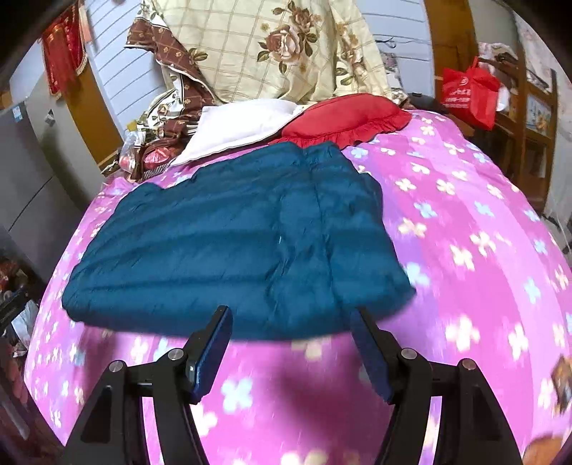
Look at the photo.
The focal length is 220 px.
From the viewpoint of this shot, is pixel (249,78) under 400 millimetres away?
No
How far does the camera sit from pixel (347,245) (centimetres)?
Roughly 19.1 centimetres
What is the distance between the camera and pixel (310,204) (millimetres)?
Roughly 226 millimetres
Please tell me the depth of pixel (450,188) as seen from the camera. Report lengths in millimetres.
Roughly 310 millimetres
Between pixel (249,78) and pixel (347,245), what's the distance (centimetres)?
Roughly 91.0 centimetres
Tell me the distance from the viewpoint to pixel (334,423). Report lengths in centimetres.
Roughly 15.4 centimetres
